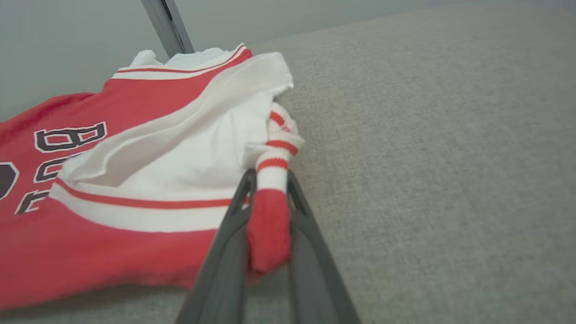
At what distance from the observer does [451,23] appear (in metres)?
0.28

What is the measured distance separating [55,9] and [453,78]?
725mm

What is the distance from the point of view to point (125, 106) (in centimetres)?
22.8

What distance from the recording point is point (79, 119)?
0.23 m

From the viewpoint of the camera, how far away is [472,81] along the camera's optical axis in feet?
0.65

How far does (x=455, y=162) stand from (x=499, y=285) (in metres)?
0.07

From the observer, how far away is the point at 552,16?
265mm

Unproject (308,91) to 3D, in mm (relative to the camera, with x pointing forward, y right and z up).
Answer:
(218, 16, 59)

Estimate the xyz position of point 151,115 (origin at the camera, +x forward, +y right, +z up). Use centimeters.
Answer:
(20.7, -11.1, 3.8)

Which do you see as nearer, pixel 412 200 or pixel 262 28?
pixel 412 200

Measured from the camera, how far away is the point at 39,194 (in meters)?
0.17

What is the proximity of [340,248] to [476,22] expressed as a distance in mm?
294

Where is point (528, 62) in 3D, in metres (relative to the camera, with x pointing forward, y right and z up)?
(0.208, 0.190, 0.079)

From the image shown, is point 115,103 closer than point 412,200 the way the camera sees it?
No

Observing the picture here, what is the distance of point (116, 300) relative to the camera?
4.78 inches

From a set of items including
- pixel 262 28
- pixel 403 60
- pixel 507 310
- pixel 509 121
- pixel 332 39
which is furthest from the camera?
pixel 262 28

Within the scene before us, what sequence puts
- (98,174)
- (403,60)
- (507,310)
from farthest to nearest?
(403,60) > (98,174) > (507,310)

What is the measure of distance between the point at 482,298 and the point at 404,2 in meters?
0.63

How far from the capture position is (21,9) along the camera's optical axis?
1.606ft

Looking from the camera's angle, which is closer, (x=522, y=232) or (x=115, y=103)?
(x=522, y=232)

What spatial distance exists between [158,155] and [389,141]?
13.7 centimetres

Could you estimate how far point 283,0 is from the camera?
0.55 metres

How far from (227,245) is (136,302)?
0.287 ft
